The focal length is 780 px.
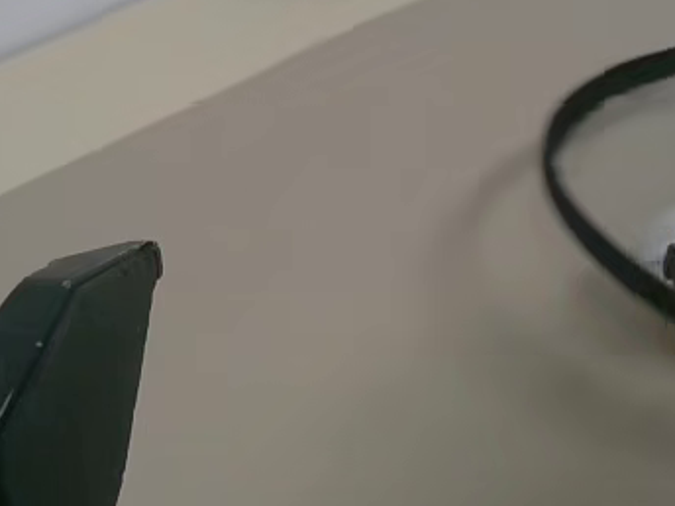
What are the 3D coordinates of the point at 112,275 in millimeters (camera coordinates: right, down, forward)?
(-24, 2, 84)

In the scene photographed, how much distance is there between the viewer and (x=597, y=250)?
0.21 m

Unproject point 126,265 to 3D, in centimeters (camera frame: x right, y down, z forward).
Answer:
(-2.4, 0.1, 8.9)

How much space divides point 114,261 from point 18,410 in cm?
2.6

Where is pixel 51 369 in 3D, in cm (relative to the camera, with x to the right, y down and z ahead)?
(-2.5, 1.0, 6.9)

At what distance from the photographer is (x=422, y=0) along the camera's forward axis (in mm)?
433

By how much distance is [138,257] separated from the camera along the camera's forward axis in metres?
0.09

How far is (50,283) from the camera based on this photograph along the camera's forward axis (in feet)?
0.25

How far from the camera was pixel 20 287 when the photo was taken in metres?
0.08

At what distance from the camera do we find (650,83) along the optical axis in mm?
322

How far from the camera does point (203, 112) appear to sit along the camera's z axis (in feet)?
1.35

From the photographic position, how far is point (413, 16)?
16.60 inches

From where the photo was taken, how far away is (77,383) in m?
0.07
